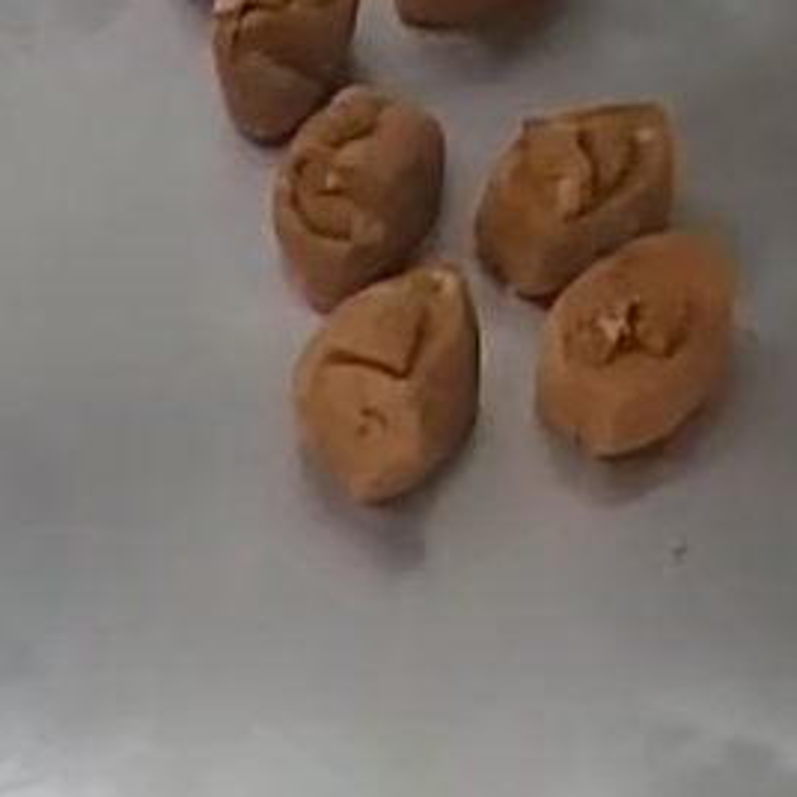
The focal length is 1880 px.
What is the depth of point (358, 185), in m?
0.564
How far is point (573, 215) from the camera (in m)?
0.549
